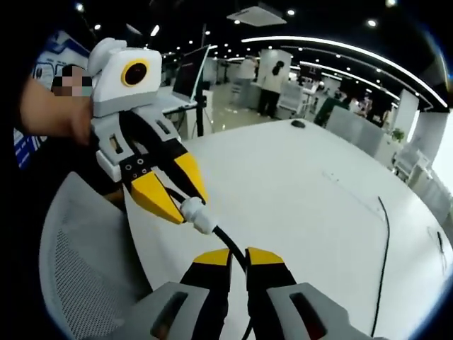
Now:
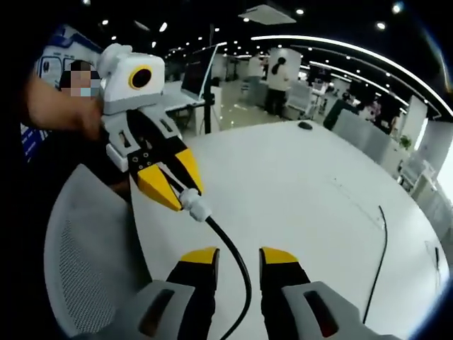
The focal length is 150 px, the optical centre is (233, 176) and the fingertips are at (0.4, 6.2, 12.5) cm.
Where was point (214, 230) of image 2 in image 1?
[220, 238]
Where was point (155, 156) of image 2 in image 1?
[151, 163]
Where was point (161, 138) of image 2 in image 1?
[157, 141]
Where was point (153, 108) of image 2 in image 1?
[149, 109]
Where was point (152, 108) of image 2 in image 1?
[147, 108]
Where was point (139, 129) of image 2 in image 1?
[132, 133]
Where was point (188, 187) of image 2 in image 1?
[190, 196]
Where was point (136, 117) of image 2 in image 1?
[130, 119]
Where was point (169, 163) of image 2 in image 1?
[167, 170]
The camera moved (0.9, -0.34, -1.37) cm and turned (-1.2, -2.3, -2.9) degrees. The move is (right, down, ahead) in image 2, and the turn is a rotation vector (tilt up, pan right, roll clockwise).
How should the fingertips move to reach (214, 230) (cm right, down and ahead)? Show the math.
Match in image 1: (220, 238)
Lens distortion: small
With the camera's turn undone = (220, 238) rotated by (1.2, 2.3, 2.9) degrees = (223, 234)
Shift in x = 223 - 214 = 9 px, too small to triangulate
Depth: about 12.8 cm
Right of the camera: about -1.7 cm
Down from the camera: about 4.9 cm
Offset = (right, down, depth) - fingertips = (-1.7, 4.9, 12.8) - (0.4, 6.2, 12.5) = (-2.1, -1.3, 0.3) cm
Between the fingers? maybe
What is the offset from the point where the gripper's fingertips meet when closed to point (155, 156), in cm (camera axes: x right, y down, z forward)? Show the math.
Match in image 1: (151, 163)
Lens distortion: too large to triangulate
Depth: about 13.7 cm
Right of the camera: about -7.9 cm
Down from the camera: about -2.0 cm
Offset = (right, down, depth) - fingertips = (-7.9, -2.0, 13.7) - (0.4, 6.2, 12.5) = (-8.3, -8.2, 1.2) cm
Between the fingers? no
